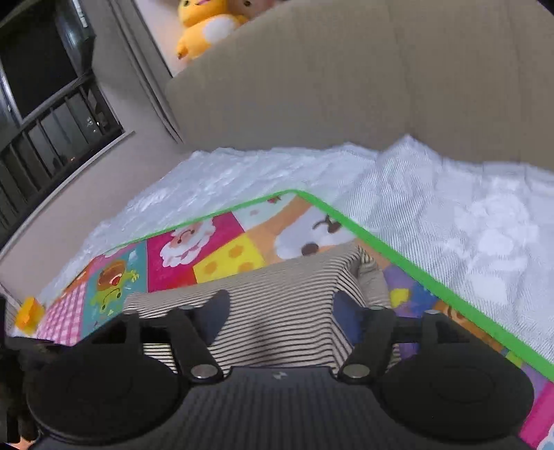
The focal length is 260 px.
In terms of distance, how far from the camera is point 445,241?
22.9 cm

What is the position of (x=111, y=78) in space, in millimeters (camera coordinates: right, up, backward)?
(-1135, 1057, -1213)

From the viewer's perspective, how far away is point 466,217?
23.7 centimetres

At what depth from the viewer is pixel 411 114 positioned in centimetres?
32.6

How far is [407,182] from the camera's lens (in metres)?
0.310

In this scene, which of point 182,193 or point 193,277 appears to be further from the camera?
point 182,193

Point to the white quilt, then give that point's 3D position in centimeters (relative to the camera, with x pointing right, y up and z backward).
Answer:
(467,235), at (19.9, -0.1, -22.2)

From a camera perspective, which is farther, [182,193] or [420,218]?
[182,193]

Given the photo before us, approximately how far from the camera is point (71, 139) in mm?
1221

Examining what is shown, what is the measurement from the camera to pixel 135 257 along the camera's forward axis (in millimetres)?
473

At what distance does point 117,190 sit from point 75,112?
67.9 centimetres

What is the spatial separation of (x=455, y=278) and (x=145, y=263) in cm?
48.6

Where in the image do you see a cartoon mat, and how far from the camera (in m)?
[242,249], 0.358 m

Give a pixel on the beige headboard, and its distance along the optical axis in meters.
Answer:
(346, 86), 0.373 meters

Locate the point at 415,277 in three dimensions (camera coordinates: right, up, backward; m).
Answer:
(0.126, -0.040, -0.216)

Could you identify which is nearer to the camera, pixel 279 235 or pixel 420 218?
pixel 420 218

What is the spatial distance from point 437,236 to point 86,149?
6.253 ft

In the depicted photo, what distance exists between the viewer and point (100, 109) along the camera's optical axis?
1284 millimetres

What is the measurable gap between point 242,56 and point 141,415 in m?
0.623

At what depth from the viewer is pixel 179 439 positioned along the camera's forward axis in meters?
0.035
